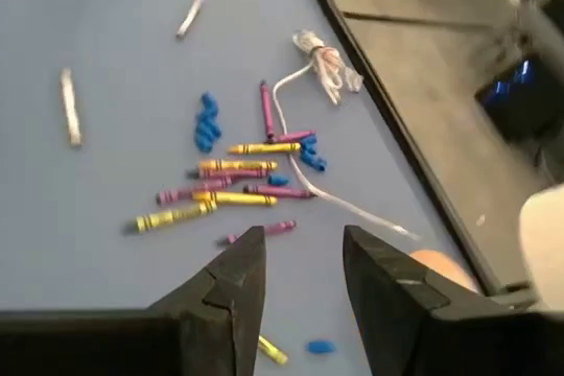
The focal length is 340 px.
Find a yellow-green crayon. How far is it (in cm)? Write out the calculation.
Pixel: (146, 222)
Endpoints: (126, 228), (215, 203)
Span in pixels = √((215 − 126)² + (228 − 203)²) = 92 px
True span ≈ 8.5 cm
Distance = focal length × true span / span in pixels = 340 × 8.5 / 92 = 31.4 cm
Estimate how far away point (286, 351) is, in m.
0.313
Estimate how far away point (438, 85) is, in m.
2.474
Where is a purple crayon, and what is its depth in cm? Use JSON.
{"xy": [281, 228], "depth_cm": 36.5}
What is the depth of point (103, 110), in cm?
34.3
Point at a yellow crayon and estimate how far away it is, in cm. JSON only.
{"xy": [224, 197], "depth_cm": 35.0}
